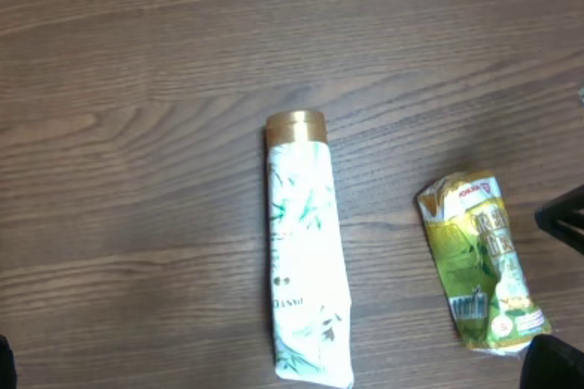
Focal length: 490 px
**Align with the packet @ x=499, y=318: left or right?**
right

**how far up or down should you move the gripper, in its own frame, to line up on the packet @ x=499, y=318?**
down: 163 mm

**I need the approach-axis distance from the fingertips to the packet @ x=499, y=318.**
201 mm

